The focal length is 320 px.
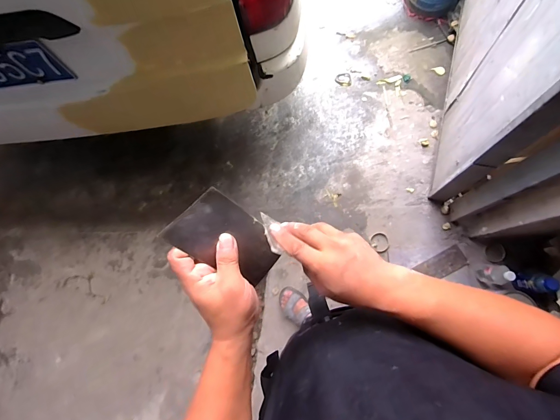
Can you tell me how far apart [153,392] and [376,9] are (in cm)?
225.7

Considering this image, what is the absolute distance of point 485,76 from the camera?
98.3cm

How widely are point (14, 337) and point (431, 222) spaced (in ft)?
6.235

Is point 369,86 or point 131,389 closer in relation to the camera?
point 131,389

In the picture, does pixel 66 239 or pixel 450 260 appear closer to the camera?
pixel 450 260

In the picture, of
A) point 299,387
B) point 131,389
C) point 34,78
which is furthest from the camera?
point 131,389

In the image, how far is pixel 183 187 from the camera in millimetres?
1547

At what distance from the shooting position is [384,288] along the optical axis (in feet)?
1.119

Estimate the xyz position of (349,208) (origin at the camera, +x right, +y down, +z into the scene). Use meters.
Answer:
(0.316, -0.006, 1.383)

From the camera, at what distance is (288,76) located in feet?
3.691

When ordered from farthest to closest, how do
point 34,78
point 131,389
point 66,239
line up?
point 66,239, point 131,389, point 34,78

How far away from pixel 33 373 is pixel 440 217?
188.3 cm

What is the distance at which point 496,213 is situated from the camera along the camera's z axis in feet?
3.398

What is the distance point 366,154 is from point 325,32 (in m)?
0.819

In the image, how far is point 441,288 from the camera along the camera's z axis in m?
0.336

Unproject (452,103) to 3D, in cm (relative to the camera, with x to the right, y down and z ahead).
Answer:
(75.0, -45.8, 130.7)

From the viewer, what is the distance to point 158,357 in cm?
141.6

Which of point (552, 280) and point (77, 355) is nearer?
point (552, 280)

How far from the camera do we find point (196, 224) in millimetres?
343

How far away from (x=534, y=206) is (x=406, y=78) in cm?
105.9

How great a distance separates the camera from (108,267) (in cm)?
152.4

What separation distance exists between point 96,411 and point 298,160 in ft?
4.475

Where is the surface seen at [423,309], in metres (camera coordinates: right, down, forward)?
(0.157, 0.108, 0.331)
